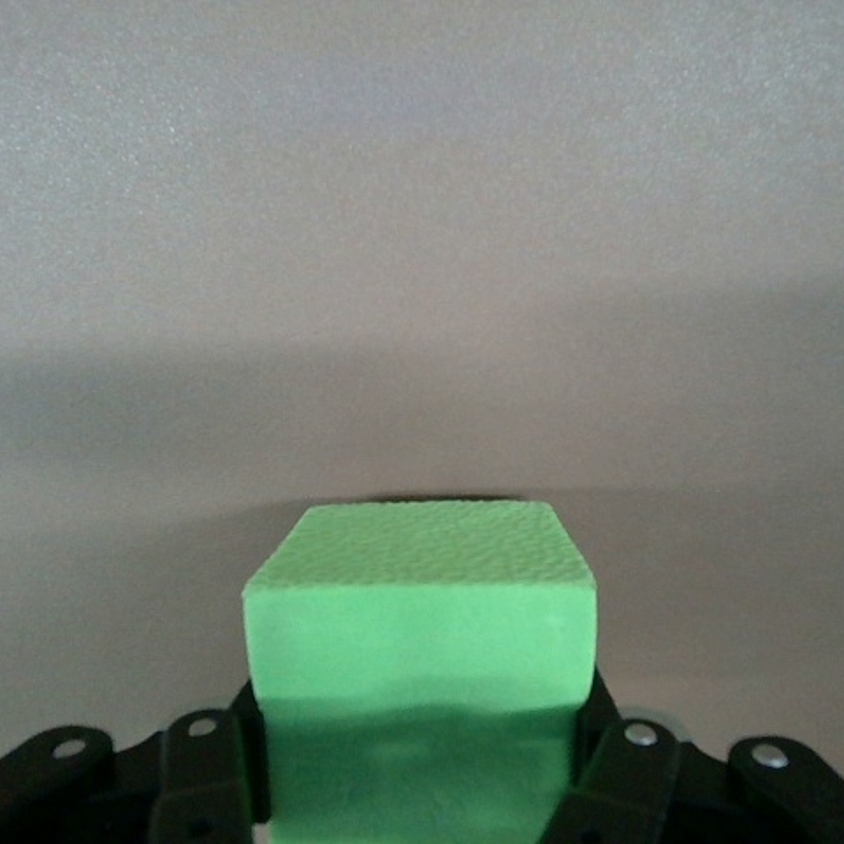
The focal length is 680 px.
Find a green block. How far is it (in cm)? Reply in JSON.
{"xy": [422, 633], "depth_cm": 11.5}
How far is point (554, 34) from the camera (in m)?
0.154
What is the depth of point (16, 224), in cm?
16.3
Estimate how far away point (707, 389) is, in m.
0.176
